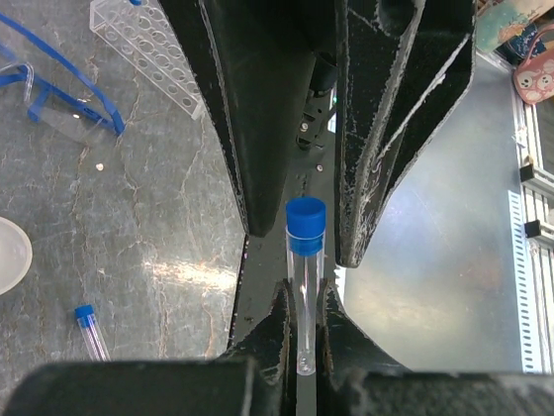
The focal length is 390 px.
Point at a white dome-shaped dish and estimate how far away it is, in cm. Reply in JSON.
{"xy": [12, 252], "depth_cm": 29.3}
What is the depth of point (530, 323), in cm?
62.7
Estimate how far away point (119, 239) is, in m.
0.352
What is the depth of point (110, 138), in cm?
36.9
